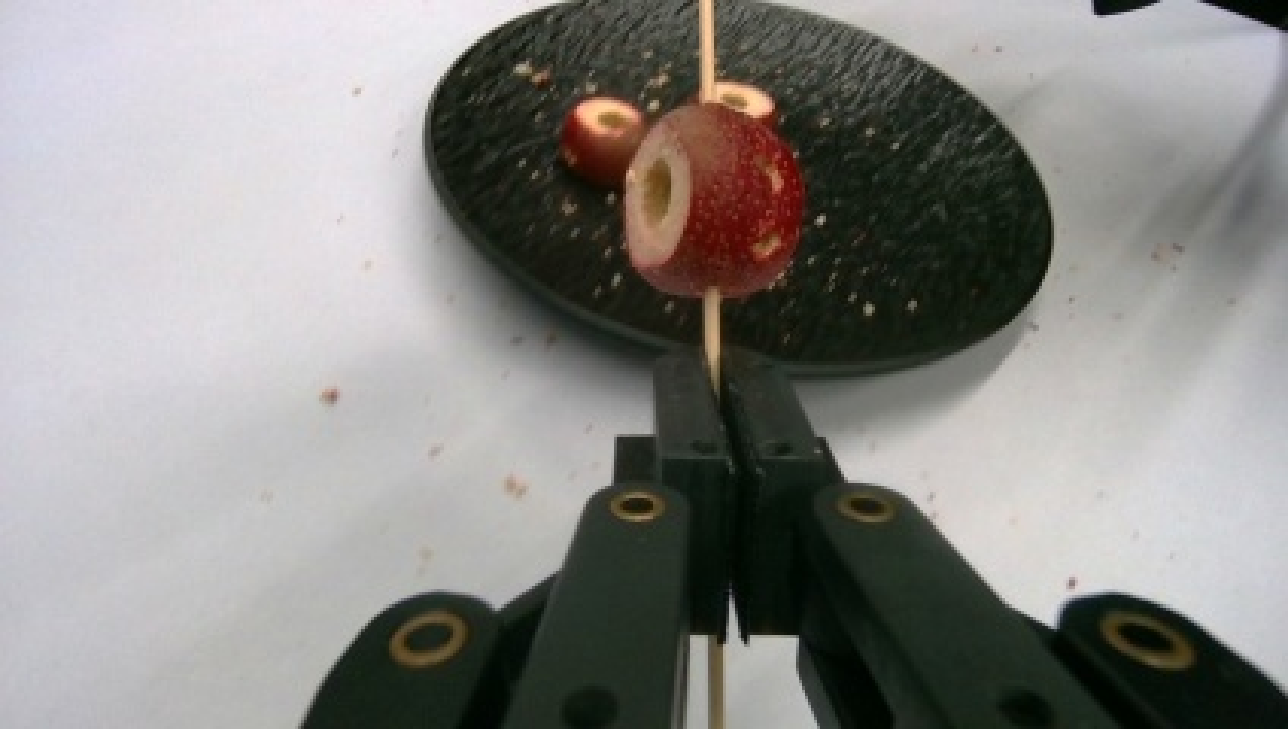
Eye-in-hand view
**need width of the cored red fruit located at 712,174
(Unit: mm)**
25 millimeters

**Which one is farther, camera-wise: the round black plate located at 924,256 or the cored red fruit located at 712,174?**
the round black plate

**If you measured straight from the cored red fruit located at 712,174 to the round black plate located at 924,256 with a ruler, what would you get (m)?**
0.152 meters

